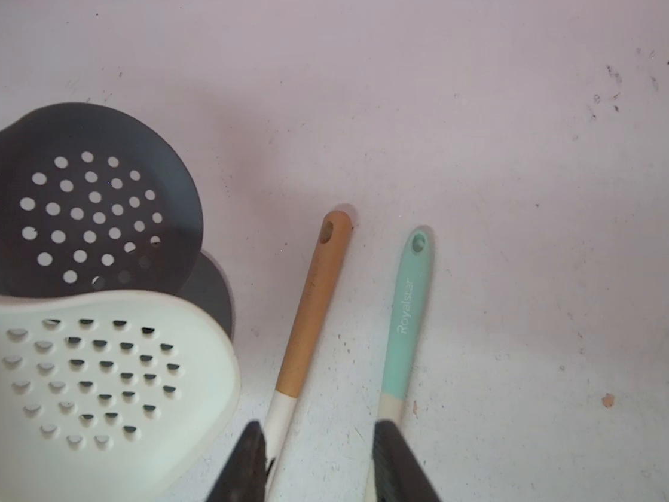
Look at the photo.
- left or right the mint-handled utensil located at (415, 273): Right.
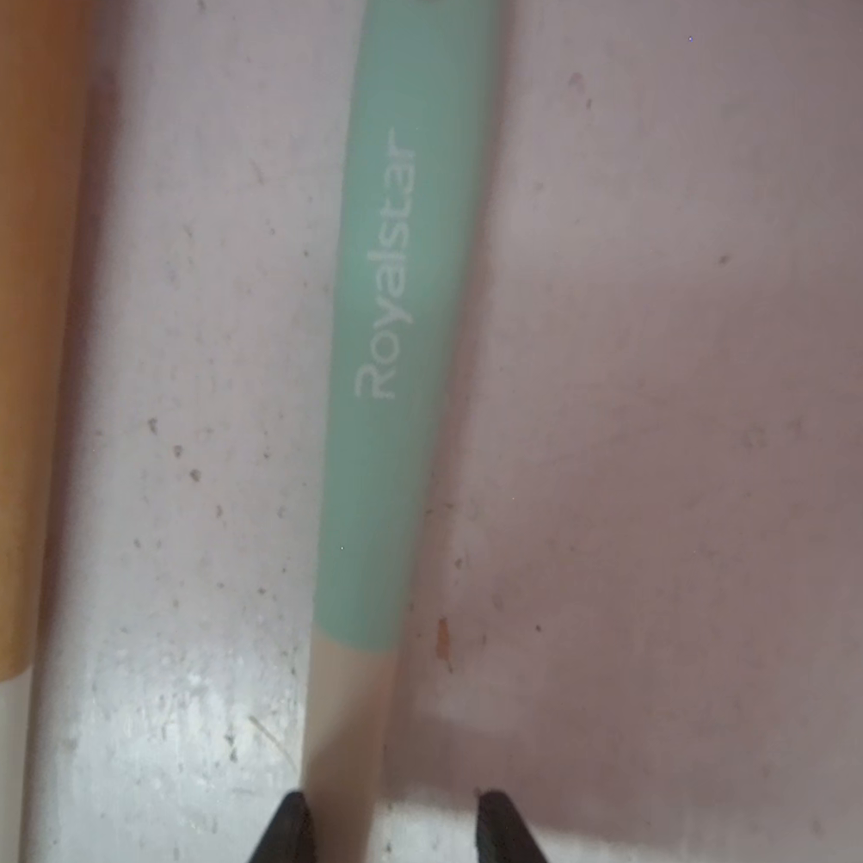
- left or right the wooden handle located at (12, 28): Left.
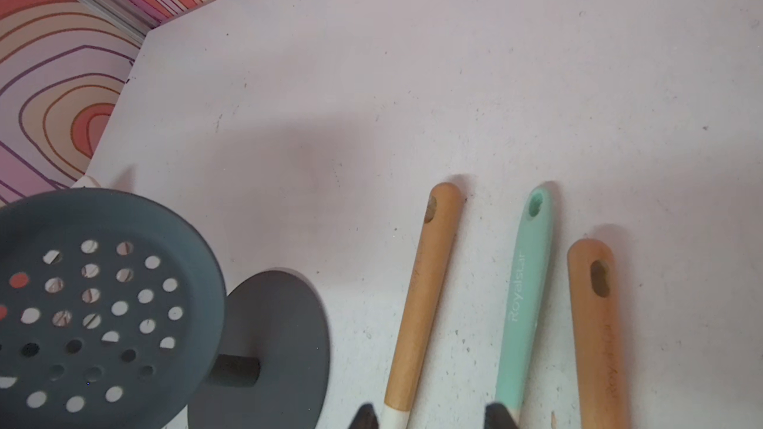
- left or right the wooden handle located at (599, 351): Right.
